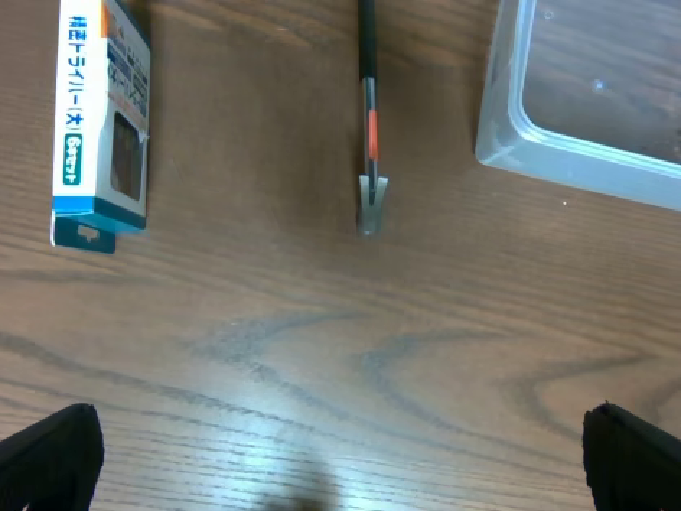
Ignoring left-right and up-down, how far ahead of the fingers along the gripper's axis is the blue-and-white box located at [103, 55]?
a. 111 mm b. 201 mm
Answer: b
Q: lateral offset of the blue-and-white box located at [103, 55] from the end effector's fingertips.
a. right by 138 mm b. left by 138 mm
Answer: b
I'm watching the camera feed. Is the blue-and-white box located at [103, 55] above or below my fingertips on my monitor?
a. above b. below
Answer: a
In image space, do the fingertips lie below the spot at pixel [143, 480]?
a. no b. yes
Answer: a
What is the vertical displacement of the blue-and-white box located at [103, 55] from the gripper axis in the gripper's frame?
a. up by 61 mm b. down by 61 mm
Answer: a
